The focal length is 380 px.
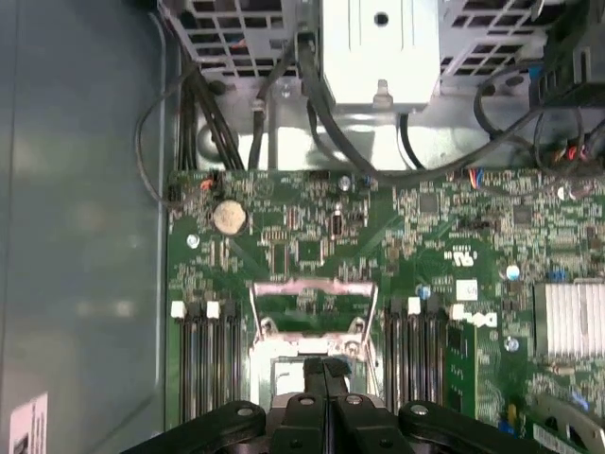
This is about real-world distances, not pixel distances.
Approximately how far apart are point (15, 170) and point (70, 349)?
0.070 m

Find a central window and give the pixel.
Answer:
[288, 376]

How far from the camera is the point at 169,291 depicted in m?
0.233

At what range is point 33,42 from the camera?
0.404 feet

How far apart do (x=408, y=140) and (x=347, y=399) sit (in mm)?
173

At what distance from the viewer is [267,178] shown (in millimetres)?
236

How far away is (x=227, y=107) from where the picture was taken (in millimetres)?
255

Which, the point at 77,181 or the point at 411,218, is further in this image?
the point at 411,218

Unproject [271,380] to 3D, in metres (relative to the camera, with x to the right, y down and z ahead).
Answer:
(-0.017, 0.089, 0.223)

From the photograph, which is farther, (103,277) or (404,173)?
(404,173)

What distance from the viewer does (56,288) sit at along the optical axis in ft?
0.440

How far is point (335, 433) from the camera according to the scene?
11.0 cm

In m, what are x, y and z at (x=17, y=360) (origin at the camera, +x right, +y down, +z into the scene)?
(-0.089, 0.041, 0.117)

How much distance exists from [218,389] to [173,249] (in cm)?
9.0

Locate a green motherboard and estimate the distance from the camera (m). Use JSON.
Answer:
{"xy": [302, 237], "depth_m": 0.233}

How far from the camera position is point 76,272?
5.76 inches

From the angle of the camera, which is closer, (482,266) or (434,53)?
(434,53)

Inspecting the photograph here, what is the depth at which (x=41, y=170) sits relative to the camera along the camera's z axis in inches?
4.92

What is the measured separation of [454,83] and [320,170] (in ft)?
0.361
